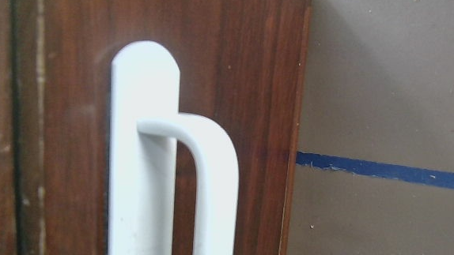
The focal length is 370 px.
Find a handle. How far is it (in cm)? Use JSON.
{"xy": [147, 121], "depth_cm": 11.6}
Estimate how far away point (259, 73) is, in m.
0.196
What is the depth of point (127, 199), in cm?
12.0
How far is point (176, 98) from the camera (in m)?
0.132
